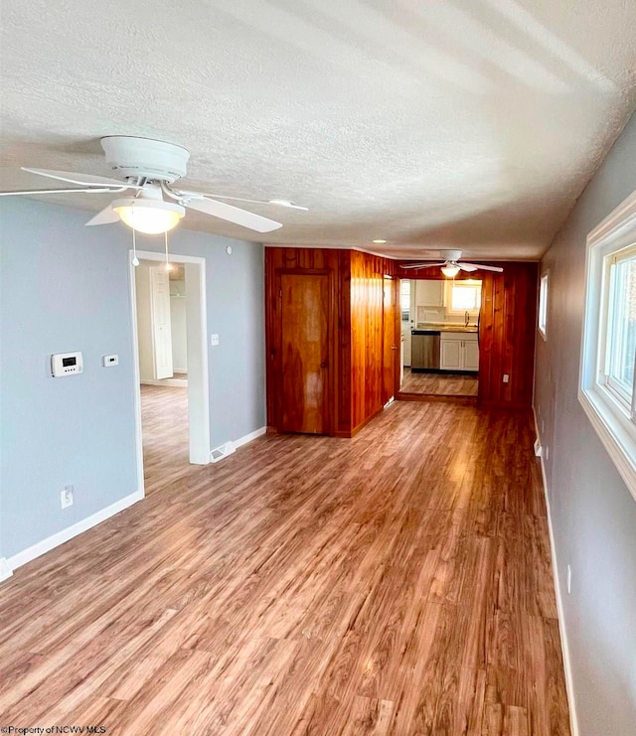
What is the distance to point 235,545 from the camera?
3572 mm

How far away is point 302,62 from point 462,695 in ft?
7.66

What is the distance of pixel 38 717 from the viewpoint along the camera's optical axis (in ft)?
6.84

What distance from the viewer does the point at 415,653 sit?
2.47 meters

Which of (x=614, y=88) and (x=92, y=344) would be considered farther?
(x=92, y=344)

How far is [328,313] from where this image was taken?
6211 millimetres

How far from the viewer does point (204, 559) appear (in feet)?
11.1

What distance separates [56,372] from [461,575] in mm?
2786

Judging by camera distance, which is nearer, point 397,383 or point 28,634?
point 28,634

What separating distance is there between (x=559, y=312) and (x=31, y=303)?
3557mm

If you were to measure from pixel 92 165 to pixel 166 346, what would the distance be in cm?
817

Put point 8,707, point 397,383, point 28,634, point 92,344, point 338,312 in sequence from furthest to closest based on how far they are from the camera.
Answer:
point 397,383, point 338,312, point 92,344, point 28,634, point 8,707

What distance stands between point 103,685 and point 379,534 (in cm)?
197

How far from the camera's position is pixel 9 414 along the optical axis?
3.17m

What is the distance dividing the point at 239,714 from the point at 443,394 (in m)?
7.16

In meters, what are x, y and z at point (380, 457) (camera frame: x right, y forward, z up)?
(0.64, 5.56, -0.92)

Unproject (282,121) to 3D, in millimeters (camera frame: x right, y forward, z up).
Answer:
(-111, 1702, 776)

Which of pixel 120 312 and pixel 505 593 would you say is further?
pixel 120 312

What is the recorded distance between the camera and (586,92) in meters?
1.42

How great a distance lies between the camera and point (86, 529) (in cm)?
377

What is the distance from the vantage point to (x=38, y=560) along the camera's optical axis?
10.9ft

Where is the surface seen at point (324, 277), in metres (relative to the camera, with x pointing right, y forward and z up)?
(0.07, 6.16, 1.03)

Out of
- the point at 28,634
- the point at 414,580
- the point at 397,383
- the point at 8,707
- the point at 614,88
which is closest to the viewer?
the point at 614,88
